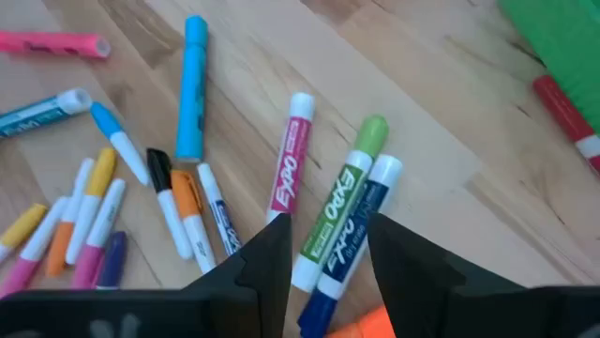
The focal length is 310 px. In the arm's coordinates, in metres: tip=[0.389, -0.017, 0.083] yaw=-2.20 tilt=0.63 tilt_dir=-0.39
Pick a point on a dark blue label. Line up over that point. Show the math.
Dark blue label: pixel (352, 235)
Going straight down, the gripper lands at: (340, 233)
Gap right in the image ≈ 0.008 m
Gap up in the image ≈ -0.001 m
Image right, in the arm's axes = (cos(yaw), sin(yaw)) = (cos(-2.20), sin(-2.20)) = (-0.589, -0.808)
Image up, in the arm's axes = (-sin(yaw), cos(yaw)) = (0.808, -0.589)
Move = gap right * image right + gap up * image up = 0.008 * (-0.589, -0.808) + (-0.001) * (0.808, -0.589) = (-0.006, -0.006) m
Goal = tip + move = (0.389, -0.017) + (-0.006, -0.006) = (0.383, -0.023) m
Length of the move = sqrt((-0.006)^2 + (-0.006)^2) = 0.008 m
Lined up to begin with (within 0.02 m)? 0.008 < 0.02, so yes
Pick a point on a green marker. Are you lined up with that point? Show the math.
Green marker: pixel (371, 136)
Going straight down, the gripper lands at: (340, 233)
Gap right in the image ≈ 0.022 m
Gap up in the image ≈ 0.062 m
Image right, in the arm's axes = (cos(yaw), sin(yaw)) = (cos(-2.20), sin(-2.20)) = (-0.589, -0.808)
Image up, in the arm's axes = (-sin(yaw), cos(yaw)) = (0.808, -0.589)
Move = gap right * image right + gap up * image up = 0.022 * (-0.589, -0.808) + 0.062 * (0.808, -0.589) = (0.037, -0.054) m
Goal = tip + move = (0.389, -0.017) + (0.037, -0.054) = (0.426, -0.071) m
Length of the move = sqrt(0.037^2 + (-0.054)^2) = 0.065 m
Lined up (within 0.02 m)? 0.065 >= 0.02, so no
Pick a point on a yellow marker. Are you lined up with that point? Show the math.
Yellow marker: pixel (105, 165)
Going straight down, the gripper lands at: (340, 233)
Gap right in the image ≈ -0.178 m
Gap up in the image ≈ 0.050 m
Image right, in the arm's axes = (cos(yaw), sin(yaw)) = (cos(-2.20), sin(-2.20)) = (-0.589, -0.808)
Image up, in the arm's axes = (-sin(yaw), cos(yaw)) = (0.808, -0.589)
Move = gap right * image right + gap up * image up = -0.178 * (-0.589, -0.808) + 0.050 * (0.808, -0.589) = (0.145, 0.114) m
Goal = tip + move = (0.389, -0.017) + (0.145, 0.114) = (0.534, 0.097) m
Length of the move = sqrt(0.145^2 + 0.114^2) = 0.184 m
Lined up (within 0.02 m)? 0.184 >= 0.02, so no
